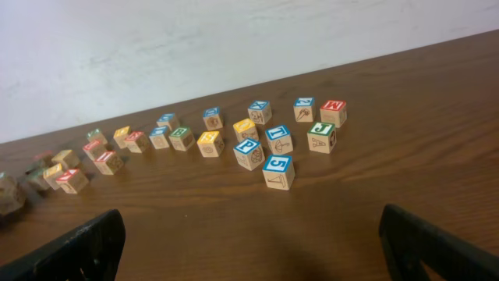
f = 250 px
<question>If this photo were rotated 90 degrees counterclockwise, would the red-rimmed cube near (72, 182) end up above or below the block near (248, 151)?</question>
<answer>below</answer>
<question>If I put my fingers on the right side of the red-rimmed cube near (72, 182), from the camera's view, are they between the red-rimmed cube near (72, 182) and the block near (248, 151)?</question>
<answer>yes</answer>
